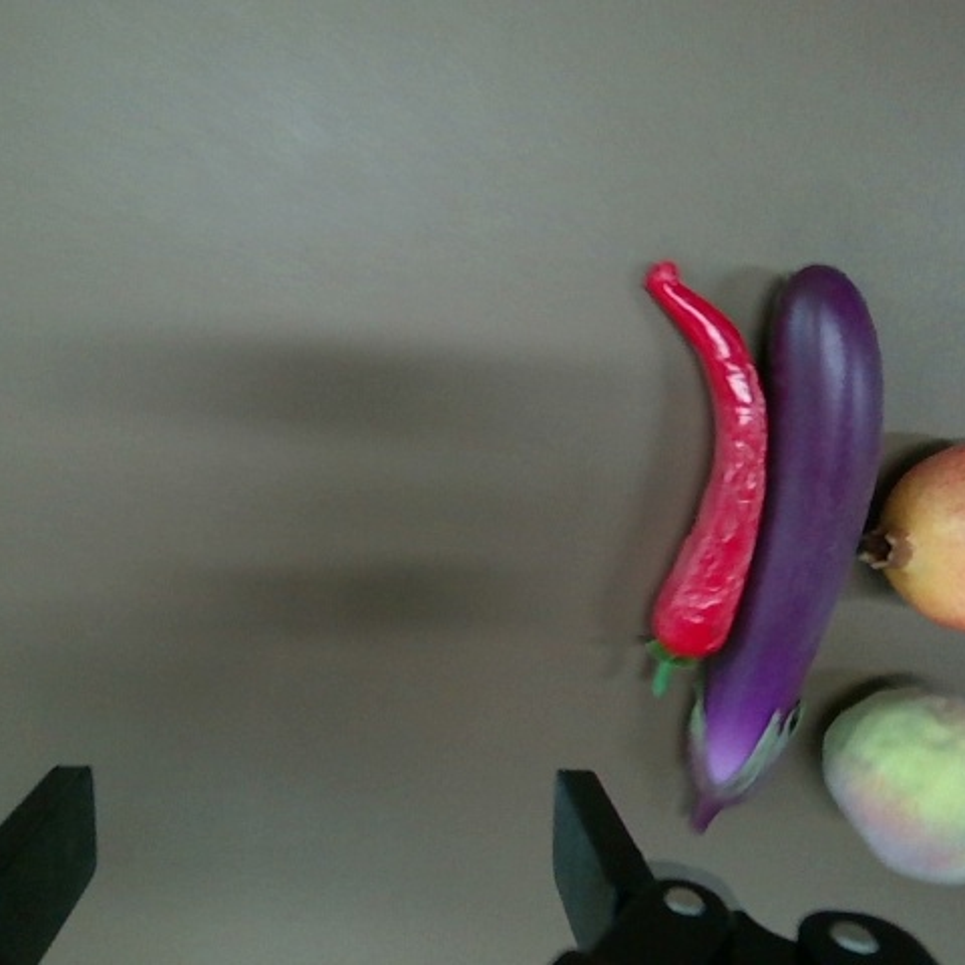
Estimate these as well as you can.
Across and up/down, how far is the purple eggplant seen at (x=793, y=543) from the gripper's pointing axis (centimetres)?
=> 17.2 cm to the right, 3.0 cm up
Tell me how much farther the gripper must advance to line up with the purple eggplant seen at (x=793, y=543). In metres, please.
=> 0.140 m
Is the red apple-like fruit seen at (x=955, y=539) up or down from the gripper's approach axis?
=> up
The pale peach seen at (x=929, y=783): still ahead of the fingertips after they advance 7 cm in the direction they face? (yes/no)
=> yes
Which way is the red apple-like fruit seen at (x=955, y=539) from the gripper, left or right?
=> right
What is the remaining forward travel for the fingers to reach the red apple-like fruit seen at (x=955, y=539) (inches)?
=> 5.0 in
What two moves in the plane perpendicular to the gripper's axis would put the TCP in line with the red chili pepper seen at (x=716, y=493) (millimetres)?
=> 145 mm to the right, 48 mm up
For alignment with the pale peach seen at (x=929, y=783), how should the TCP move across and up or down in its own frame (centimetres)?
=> 22.9 cm to the right, 6.5 cm down
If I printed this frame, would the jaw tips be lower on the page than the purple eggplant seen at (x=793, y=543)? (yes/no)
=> yes
